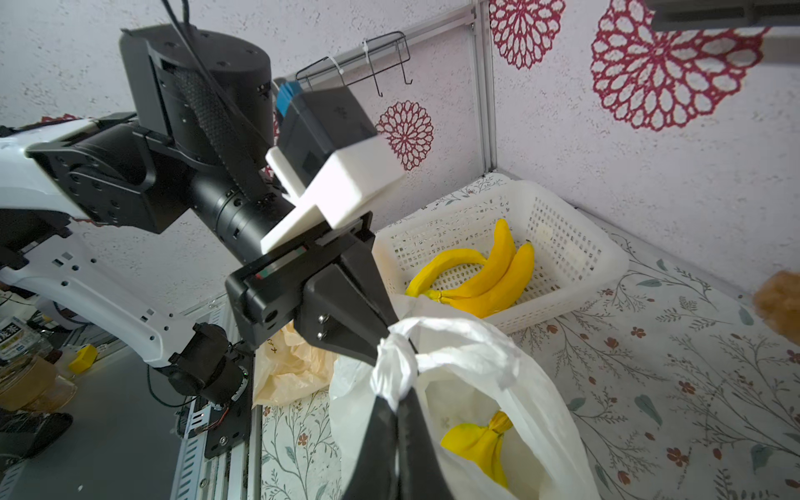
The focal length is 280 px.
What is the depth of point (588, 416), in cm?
34.4
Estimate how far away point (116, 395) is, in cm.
59.5
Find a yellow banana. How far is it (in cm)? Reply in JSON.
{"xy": [454, 257], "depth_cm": 55.9}
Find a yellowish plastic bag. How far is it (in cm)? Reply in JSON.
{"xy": [293, 370], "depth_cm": 47.3}
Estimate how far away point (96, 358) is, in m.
0.704
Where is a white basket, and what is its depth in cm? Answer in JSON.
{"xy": [579, 257], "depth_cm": 44.2}
